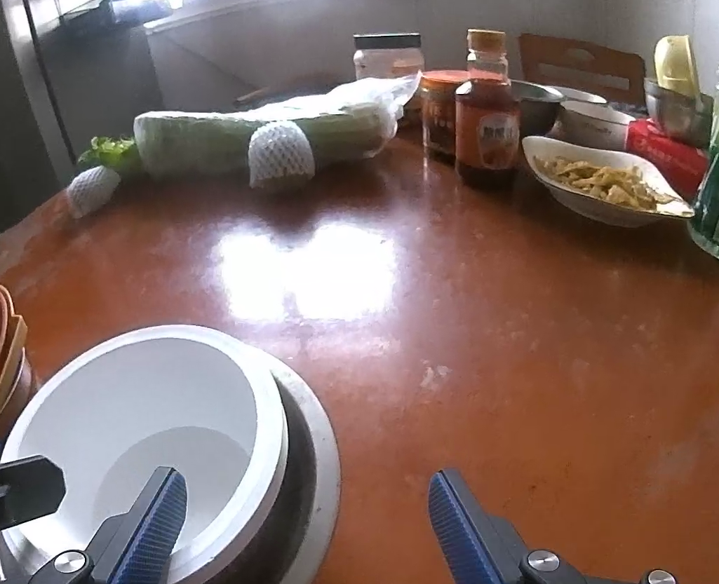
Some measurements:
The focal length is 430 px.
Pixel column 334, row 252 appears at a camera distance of 317 millimetres.
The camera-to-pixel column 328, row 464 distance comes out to 127 millimetres.
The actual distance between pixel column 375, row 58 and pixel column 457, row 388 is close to 489 millimetres.
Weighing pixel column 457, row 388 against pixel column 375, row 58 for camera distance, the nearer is pixel column 457, row 388.
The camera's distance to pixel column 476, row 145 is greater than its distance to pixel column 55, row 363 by 137 millimetres.
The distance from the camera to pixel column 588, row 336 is 233 millimetres.
